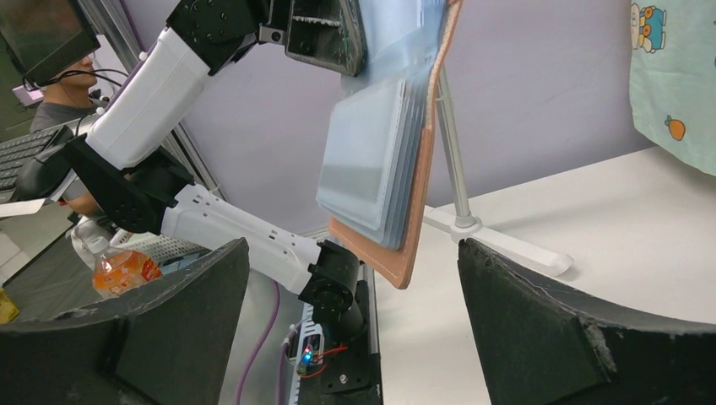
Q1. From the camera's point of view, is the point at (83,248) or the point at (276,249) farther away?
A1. Seen from the camera, of the point at (276,249) and the point at (83,248) the further one is the point at (83,248).

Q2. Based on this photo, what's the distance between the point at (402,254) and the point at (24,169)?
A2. The distance separating the point at (402,254) and the point at (24,169) is roughly 588 millimetres.

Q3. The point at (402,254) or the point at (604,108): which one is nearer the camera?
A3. The nearer to the camera, of the point at (402,254) and the point at (604,108), is the point at (402,254).

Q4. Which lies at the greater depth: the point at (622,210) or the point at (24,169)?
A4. Given the point at (622,210) and the point at (24,169), the farther one from the lens is the point at (622,210).

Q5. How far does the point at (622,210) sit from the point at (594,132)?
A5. The point at (594,132) and the point at (622,210) are 206 millimetres apart.

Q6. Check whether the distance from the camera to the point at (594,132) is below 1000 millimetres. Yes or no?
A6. Yes

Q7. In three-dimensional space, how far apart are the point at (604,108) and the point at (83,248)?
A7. Taking depth into account, the point at (604,108) and the point at (83,248) are 1618 millimetres apart.

